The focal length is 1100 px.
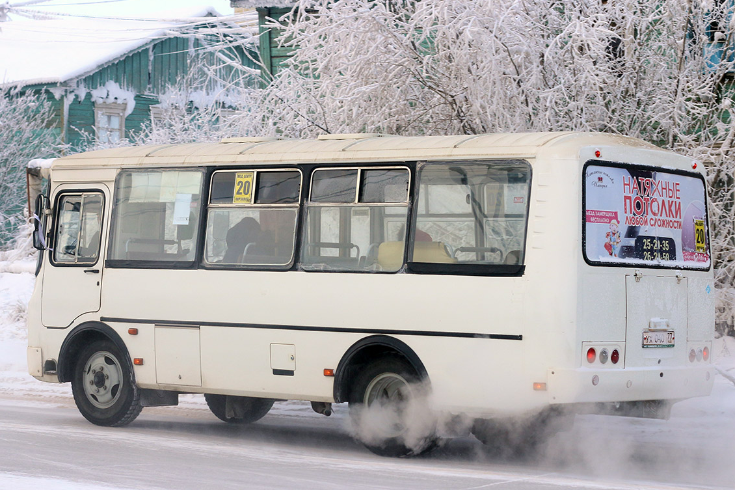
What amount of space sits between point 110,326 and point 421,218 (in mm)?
3696

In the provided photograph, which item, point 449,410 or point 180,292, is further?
point 180,292

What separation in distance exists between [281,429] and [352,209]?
294 centimetres

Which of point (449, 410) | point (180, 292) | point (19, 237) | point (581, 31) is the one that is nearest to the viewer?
point (449, 410)

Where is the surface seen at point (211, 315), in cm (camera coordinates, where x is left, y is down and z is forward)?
(145, 65, 1017)

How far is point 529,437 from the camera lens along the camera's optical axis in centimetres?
970

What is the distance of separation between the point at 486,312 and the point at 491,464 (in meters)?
1.38

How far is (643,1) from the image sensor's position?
1355 cm

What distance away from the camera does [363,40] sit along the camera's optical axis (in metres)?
13.3

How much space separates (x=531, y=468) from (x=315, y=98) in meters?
7.24

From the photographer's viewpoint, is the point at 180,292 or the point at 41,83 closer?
the point at 180,292

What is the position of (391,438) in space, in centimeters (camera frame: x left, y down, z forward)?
(-20, 161, 915)

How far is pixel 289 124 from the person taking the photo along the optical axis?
15.0 meters

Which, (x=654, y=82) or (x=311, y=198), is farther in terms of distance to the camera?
(x=654, y=82)

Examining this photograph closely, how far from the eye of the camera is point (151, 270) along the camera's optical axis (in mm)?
10681

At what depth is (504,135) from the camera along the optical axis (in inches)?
350

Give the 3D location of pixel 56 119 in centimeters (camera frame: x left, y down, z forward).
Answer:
(984, -398, 3491)

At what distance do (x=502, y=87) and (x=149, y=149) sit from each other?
14.2ft

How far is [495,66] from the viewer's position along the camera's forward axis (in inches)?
504

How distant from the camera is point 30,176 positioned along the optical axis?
16.9m

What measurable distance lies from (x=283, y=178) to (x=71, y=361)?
3.24m

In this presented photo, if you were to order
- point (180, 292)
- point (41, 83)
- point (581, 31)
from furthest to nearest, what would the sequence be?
point (41, 83)
point (581, 31)
point (180, 292)

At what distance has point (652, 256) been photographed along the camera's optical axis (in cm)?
872
